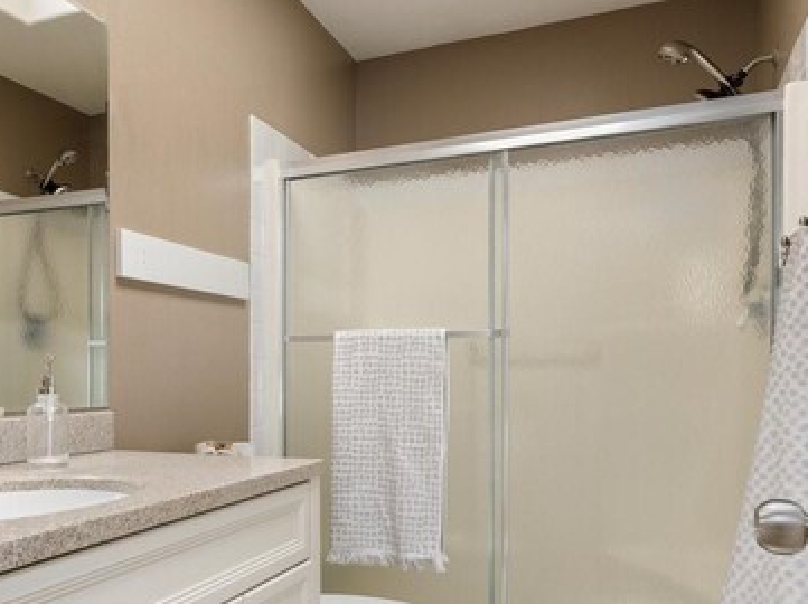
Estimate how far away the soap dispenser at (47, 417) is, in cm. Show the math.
Edge pixels: (46, 357), (51, 465)
Physical size ≈ 21.7 cm
Size in pixels = √((51 - 46)² + (465 - 357)²) = 108 px
Focal length ≈ 750 px
Distance = focal length × physical size / size in pixels = 750 × 21.7 / 108 = 150.7 cm
